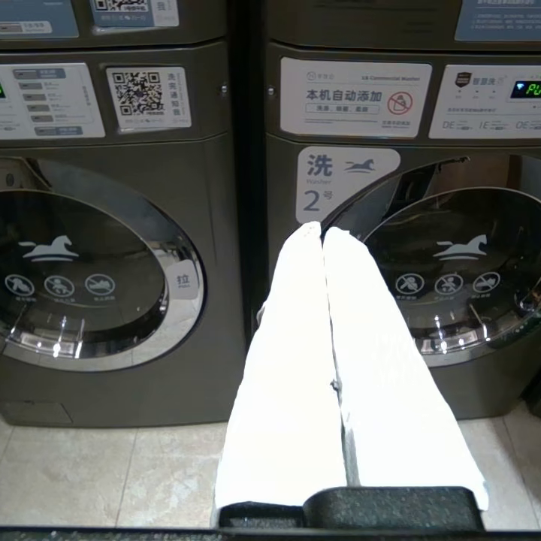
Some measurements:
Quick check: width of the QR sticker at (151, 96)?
That'd be about 10.0 centimeters.
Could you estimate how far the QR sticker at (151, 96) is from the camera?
Roughly 66.3 centimeters from the viewpoint.
